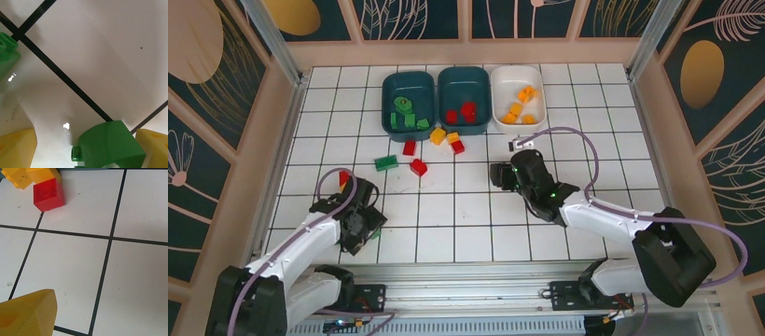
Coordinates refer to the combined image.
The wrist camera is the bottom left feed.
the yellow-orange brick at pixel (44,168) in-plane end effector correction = left: 82mm and up: 28mm
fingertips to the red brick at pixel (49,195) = 180mm
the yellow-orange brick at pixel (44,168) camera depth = 242mm
